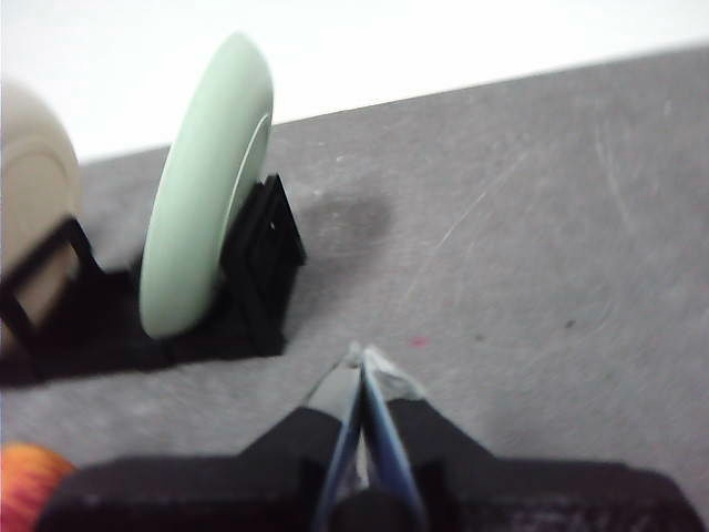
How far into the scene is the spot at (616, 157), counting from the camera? 44.7 cm
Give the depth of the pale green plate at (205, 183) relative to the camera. 25.3 cm
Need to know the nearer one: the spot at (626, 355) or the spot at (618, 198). the spot at (626, 355)
